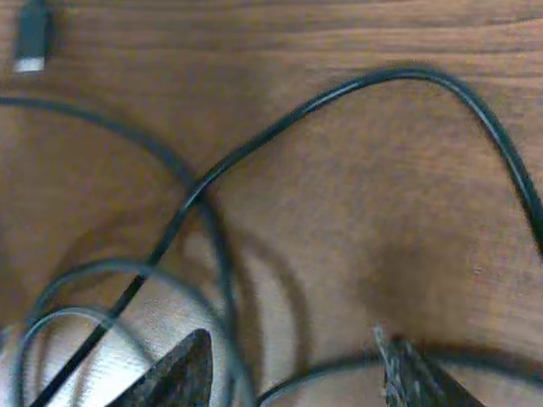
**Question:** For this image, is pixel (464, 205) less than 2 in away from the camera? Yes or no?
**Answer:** No.

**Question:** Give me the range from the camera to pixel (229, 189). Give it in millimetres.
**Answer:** I'd estimate 139 mm.

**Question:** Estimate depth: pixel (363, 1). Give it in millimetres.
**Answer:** I'd estimate 124 mm.

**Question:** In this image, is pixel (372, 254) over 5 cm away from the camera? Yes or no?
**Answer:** Yes.

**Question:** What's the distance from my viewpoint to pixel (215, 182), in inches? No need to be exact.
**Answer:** About 6 in from the camera.

